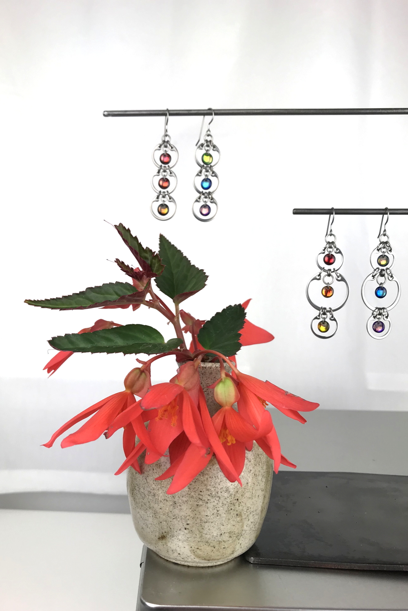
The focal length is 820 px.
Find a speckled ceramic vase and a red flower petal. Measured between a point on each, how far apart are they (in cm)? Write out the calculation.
Speckled ceramic vase: at (200, 504), depth ~ 36.4 cm
Red flower petal: at (78, 419), depth ~ 35.5 cm
Gap across the image ~ 6.6 cm
Depth gap = 36.4 - 35.5 = 0.9 cm
Straight-line distance = sqrt(gap across the image**2 + depth gap**2) = sqrt(6.6**2 + 0.9**2) = 6.7 cm
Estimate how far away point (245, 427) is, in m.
0.340
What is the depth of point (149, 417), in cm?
34.4
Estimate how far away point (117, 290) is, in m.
0.351
